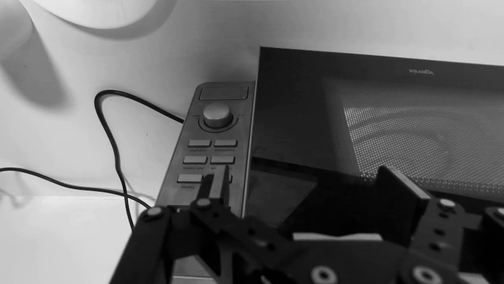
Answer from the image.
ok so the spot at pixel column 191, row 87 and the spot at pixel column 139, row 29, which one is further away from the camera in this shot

the spot at pixel column 191, row 87

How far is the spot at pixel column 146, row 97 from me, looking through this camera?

40.5 cm

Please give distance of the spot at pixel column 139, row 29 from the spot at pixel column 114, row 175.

34.4 cm

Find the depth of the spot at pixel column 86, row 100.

41.7 cm

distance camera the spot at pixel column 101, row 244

55.4 cm

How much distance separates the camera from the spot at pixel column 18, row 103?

43.5 cm

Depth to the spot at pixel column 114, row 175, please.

56.2 cm

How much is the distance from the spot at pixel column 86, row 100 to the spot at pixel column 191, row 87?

17.4 cm

